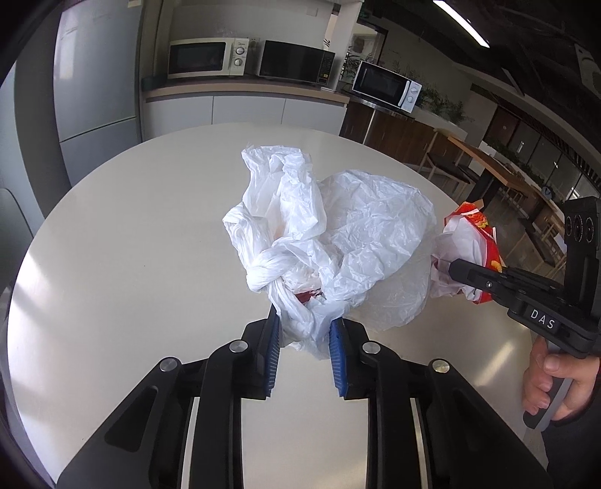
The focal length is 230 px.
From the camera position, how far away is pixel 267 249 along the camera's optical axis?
0.106 m

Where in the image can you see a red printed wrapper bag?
(477, 245)

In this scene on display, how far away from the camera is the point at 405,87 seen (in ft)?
3.809

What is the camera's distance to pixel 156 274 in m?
0.187

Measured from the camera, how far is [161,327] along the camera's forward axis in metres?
0.156

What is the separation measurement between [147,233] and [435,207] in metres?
0.472

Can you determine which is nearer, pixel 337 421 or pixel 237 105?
pixel 337 421

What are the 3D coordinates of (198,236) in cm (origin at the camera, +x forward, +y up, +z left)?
(23.1, 1.4, 11.3)

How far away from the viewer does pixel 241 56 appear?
91.2 cm

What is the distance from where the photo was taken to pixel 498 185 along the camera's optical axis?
151.1 cm

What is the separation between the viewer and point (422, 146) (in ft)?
7.501

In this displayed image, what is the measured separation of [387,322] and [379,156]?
0.482 meters

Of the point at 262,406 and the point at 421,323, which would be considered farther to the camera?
the point at 421,323

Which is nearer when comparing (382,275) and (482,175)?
(382,275)

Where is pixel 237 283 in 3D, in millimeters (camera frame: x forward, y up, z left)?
(202, -31, 60)

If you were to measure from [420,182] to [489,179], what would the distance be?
1.566 metres

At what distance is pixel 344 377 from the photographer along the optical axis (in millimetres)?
73

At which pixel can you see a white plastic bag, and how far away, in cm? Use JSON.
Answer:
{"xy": [331, 241], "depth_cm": 10.8}

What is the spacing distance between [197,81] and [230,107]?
266mm
